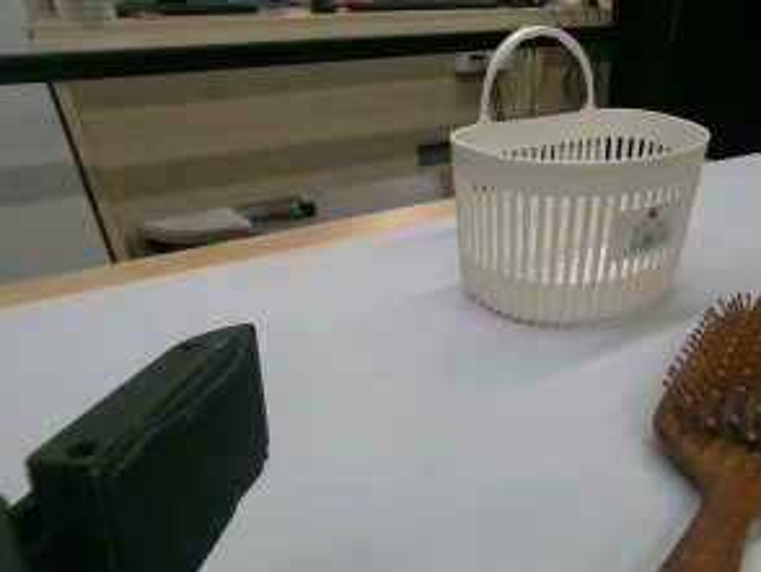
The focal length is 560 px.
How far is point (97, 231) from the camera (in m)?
1.239
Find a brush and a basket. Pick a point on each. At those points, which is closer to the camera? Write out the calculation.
Brush: at (731, 441), depth ≈ 22.6 cm
Basket: at (578, 213), depth ≈ 29.6 cm
Comparison: 22.6 < 29.6
Closer to the camera: brush
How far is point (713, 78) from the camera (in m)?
1.221
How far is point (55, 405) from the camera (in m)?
0.277
